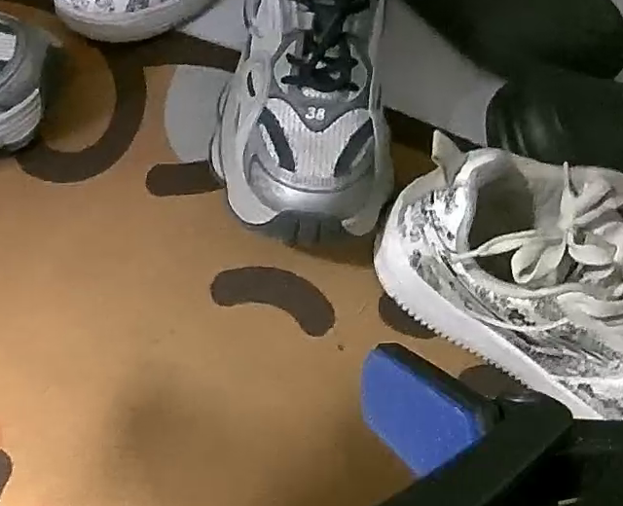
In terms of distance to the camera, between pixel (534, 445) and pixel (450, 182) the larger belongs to pixel (450, 182).
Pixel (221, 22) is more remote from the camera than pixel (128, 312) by 8.5 centimetres.
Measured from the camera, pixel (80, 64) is 50.2 centimetres away.
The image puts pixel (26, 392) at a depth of 41.7 centimetres.
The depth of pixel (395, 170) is 49.2 centimetres.
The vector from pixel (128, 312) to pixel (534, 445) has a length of 38.5 centimetres.
